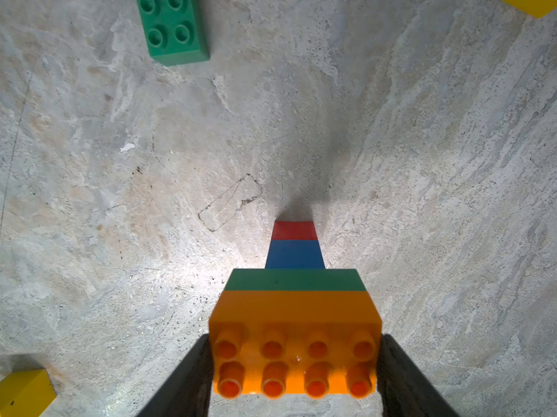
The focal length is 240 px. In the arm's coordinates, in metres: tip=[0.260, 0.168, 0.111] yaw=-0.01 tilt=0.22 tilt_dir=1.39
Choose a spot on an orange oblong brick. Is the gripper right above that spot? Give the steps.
Orange oblong brick: at (295, 346)
Spot straight below the gripper: (295, 349)
Gap right in the picture ≈ 0.000 m
Gap up in the picture ≈ 0.006 m
Picture right, in the arm's axes = (cos(yaw), sin(yaw)) = (cos(-0.01), sin(-0.01)) = (1.000, -0.010)
Picture up, in the arm's axes = (-sin(yaw), cos(yaw)) = (0.010, 1.000)
Move = gap right × picture right + gap up × picture up = 0.000 × (1.000, -0.010) + 0.006 × (0.010, 1.000) = (0.000, 0.006) m
Goal = tip + move = (0.260, 0.168) + (0.000, 0.006) = (0.260, 0.174) m
Distance to move = √(0.000² + 0.006²) = 0.006 m
Lined up (within 0.02 m)? 0.006 < 0.02, so yes
